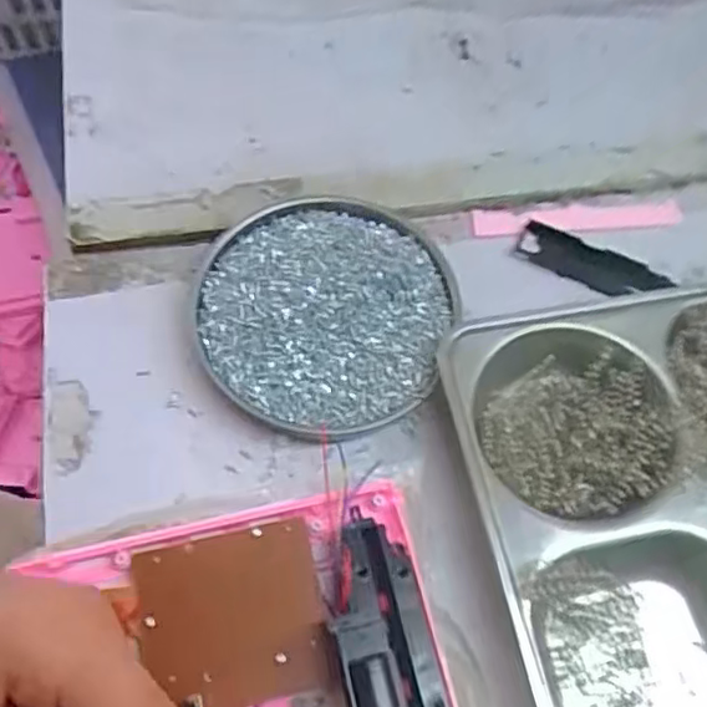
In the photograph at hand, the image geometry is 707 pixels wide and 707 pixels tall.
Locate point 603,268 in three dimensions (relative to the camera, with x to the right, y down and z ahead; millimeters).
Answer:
(141, -48, 425)

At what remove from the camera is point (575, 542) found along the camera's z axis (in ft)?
1.10

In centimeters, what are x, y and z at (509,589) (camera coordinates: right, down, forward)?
(6.6, 9.9, 31.5)

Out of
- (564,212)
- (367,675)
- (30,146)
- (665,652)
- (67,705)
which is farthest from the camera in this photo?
(30,146)

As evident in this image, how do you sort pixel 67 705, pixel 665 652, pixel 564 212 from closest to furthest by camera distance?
pixel 67 705 < pixel 665 652 < pixel 564 212

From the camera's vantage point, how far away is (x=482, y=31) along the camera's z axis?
0.50 meters

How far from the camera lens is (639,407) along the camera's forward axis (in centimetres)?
35.9

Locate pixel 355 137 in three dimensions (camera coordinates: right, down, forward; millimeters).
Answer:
(1, -142, 493)

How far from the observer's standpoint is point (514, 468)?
1.162 feet

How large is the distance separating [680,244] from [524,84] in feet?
0.47

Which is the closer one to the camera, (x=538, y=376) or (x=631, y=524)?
(x=631, y=524)

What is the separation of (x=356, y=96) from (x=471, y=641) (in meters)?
0.34

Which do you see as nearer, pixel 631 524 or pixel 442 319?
pixel 631 524

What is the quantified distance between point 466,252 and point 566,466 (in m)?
0.14

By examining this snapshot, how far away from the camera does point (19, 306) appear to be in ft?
3.02

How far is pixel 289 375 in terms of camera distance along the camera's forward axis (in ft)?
1.22

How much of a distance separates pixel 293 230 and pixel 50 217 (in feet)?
2.34

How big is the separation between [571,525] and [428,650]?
9.4cm

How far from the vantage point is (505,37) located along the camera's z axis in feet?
1.61

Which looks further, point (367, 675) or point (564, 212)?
point (564, 212)

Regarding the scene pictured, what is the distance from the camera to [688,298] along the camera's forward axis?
37.8cm

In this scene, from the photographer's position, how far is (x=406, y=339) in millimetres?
378

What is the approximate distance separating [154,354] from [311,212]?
113 mm
